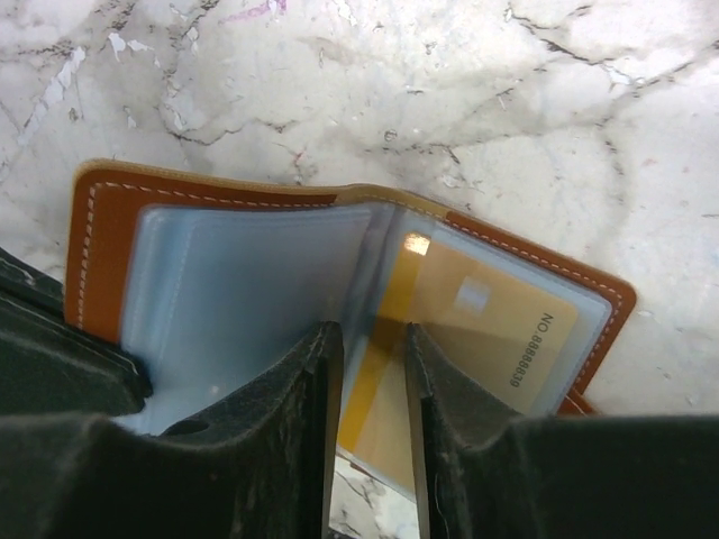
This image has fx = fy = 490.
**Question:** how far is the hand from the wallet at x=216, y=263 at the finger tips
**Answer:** Around 5.5 cm.

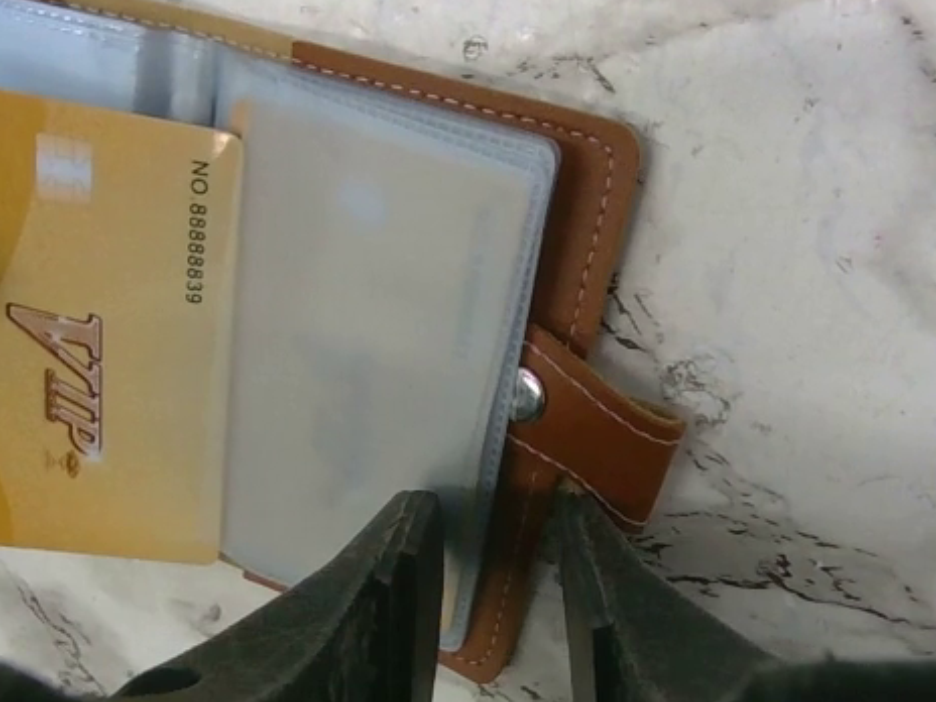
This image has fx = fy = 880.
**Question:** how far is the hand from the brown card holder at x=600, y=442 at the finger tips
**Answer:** Around 2.2 cm.

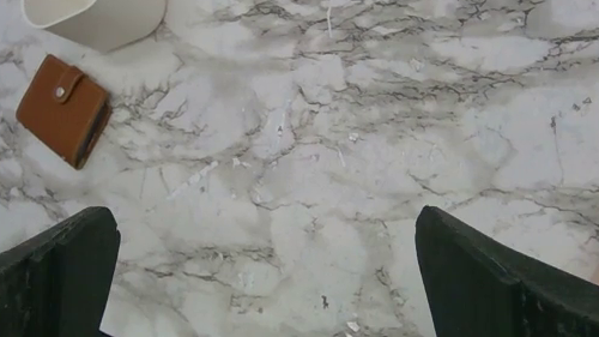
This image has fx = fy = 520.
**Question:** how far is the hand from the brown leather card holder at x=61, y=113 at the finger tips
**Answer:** Around 41.4 cm.

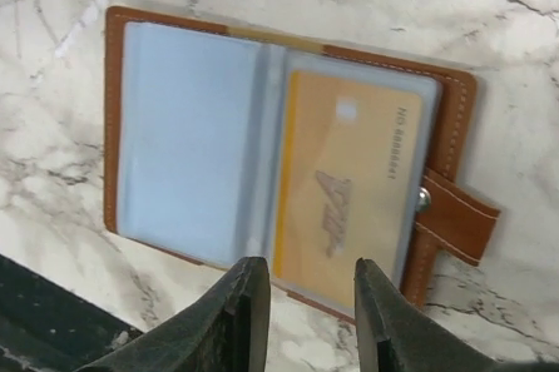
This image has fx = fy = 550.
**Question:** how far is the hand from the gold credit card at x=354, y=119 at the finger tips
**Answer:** Around 6.6 cm.

